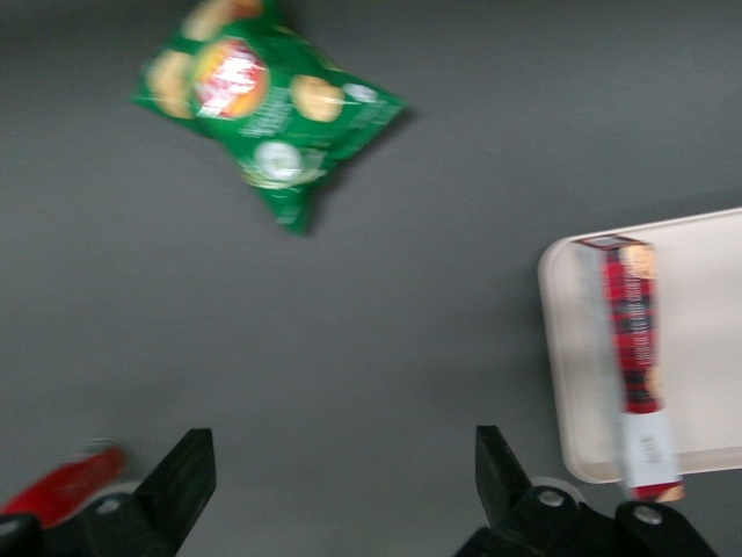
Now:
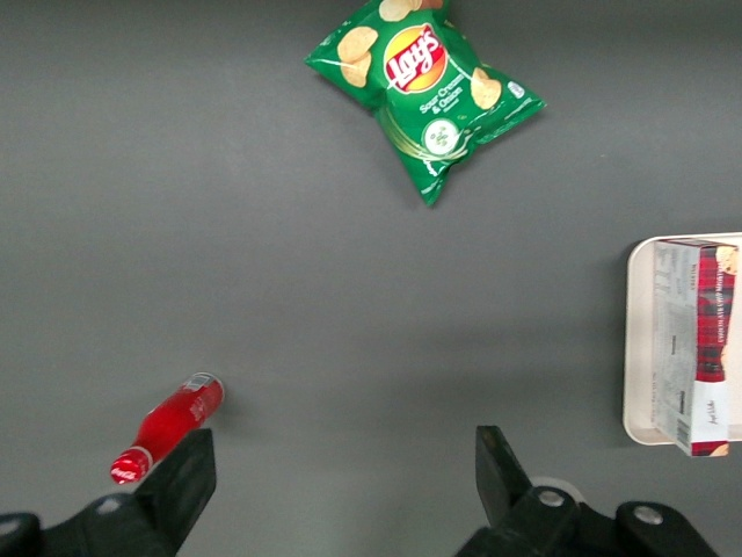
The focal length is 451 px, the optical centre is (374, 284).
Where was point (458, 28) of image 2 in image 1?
[299, 33]
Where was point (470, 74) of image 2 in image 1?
[292, 87]
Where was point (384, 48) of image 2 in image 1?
[193, 73]
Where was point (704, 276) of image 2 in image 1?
[613, 285]
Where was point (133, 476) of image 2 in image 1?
out of view
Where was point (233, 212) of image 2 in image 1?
[101, 268]
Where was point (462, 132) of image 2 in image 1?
[305, 152]
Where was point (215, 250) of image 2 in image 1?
[90, 309]
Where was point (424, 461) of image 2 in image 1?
[344, 515]
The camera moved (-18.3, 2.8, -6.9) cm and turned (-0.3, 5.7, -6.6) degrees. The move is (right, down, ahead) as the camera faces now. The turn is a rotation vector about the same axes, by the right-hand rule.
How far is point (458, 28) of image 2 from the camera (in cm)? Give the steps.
Match in image 1: (299, 33)
Lens distortion: small
Corrected for the turn = (299, 33) rotated by (0.3, -5.7, 6.6) degrees = (282, 15)
Parallax in x = 282 - 458 = -176 px
Pixels from centre = 282 - 374 = -92 px
Depth = (focal length × move right - pixels from centre × move ahead) / parallax = (451 × (-18.3) - (-92) × (-6.9)) / (-176) = (-8253.3 - 634.8) / (-176) = -8888.1 / (-176) = 50.5 cm
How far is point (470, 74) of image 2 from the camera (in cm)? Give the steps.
Match in image 1: (292, 87)
Lens distortion: small
Corrected for the turn = (292, 87) rotated by (0.3, -5.7, 6.6) degrees = (269, 69)
Parallax in x = 269 - 470 = -201 px
Pixels from centre = 269 - 374 = -105 px
Depth = (focal length × move right - pixels from centre × move ahead) / parallax = (451 × (-18.3) - (-105) × (-6.9)) / (-201) = (-8253.3 - 724.5) / (-201) = -8977.8 / (-201) = 44.7 cm
